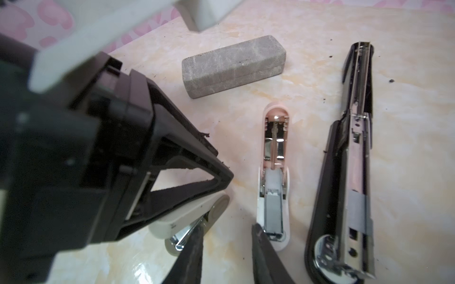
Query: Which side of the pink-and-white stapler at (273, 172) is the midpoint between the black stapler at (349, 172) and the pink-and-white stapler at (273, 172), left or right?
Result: right
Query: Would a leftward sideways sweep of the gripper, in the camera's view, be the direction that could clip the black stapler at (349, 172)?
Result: no
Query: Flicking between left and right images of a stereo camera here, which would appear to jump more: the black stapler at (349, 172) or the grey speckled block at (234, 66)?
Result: the black stapler
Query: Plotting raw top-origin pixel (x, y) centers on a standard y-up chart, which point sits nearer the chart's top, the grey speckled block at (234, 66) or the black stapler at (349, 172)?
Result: the black stapler
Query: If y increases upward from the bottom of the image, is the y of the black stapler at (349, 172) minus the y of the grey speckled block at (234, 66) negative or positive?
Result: negative
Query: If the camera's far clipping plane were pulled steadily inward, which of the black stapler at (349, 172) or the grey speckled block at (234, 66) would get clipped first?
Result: the grey speckled block
